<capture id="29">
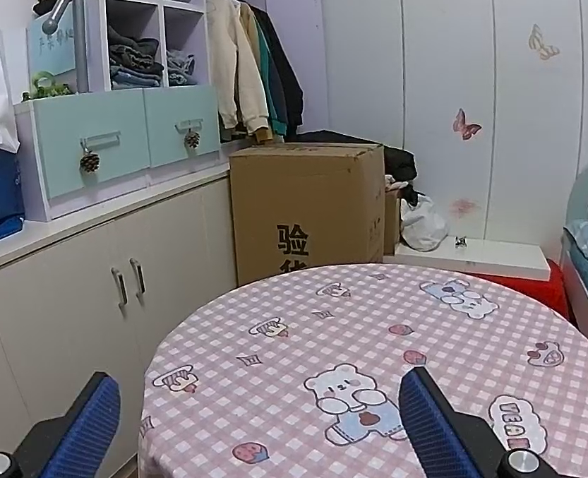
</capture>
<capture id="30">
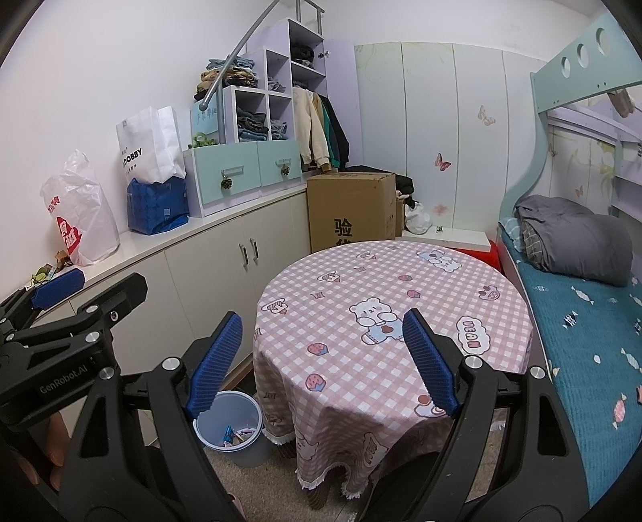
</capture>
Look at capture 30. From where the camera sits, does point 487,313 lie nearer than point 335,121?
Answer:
Yes.
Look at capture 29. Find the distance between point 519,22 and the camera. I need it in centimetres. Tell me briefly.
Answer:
The camera is separated from point 519,22 by 149 centimetres.
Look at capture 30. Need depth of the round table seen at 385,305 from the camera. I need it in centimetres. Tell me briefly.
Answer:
The round table seen at 385,305 has a depth from the camera of 45 centimetres.
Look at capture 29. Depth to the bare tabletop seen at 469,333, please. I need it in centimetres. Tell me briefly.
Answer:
Measured from the camera, the bare tabletop seen at 469,333 is 54 centimetres away.
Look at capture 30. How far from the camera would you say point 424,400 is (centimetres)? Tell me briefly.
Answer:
The z-distance from the camera to point 424,400 is 25 centimetres.
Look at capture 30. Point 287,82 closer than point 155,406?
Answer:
No.
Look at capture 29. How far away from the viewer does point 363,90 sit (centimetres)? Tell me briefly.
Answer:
The estimated depth of point 363,90 from the camera is 185 centimetres.
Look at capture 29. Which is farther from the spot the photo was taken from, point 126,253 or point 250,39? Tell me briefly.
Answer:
Given point 126,253 and point 250,39, the farther one from the lens is point 250,39.
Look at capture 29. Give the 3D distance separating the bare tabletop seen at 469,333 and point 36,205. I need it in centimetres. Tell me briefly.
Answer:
distance from the bare tabletop seen at 469,333 to point 36,205 is roughly 96 centimetres
